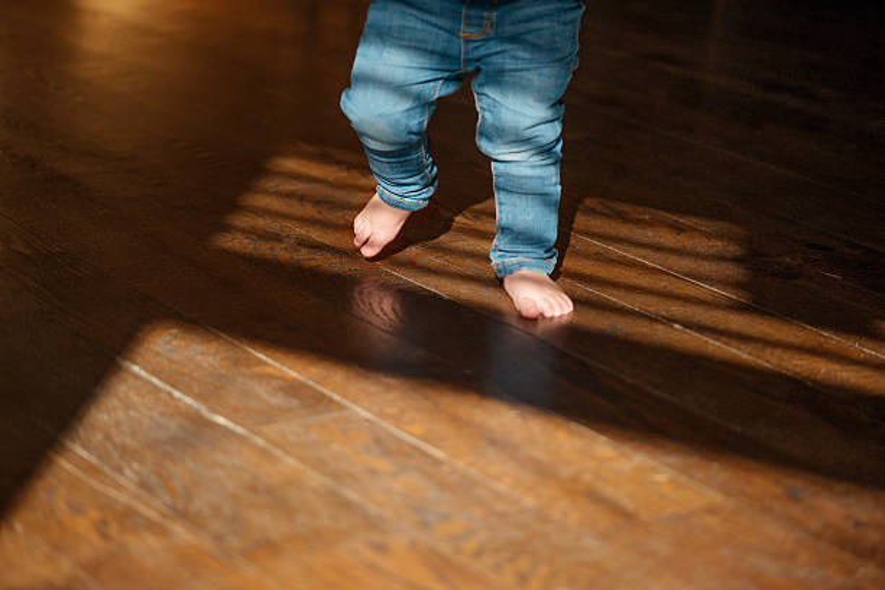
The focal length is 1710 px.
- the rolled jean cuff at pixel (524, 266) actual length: 0.08 m.
